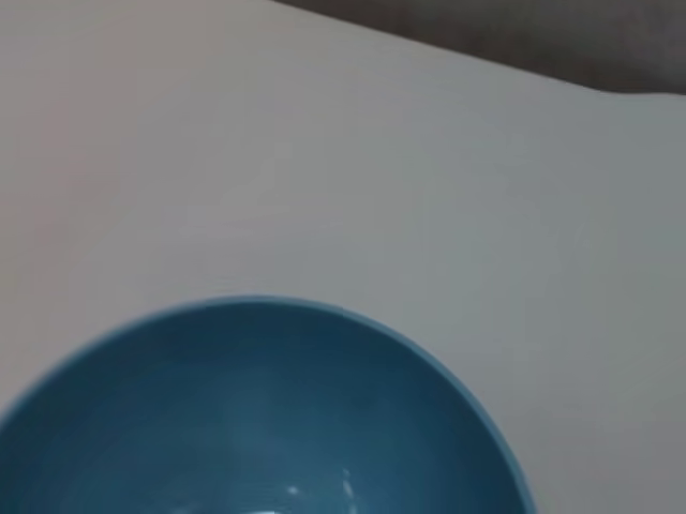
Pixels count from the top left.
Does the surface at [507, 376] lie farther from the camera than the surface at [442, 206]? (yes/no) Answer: No.
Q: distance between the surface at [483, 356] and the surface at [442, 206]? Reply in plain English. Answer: roughly 0.100 metres
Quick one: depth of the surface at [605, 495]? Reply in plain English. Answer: It's roughly 0.246 metres from the lens.
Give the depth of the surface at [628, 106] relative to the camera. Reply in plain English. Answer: Roughly 0.438 metres.
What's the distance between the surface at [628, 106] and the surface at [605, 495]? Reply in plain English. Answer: Just about 0.285 metres.
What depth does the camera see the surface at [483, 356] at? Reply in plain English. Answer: About 0.287 metres.
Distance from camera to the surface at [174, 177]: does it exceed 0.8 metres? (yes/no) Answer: No.
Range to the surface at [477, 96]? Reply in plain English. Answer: 0.436 metres.
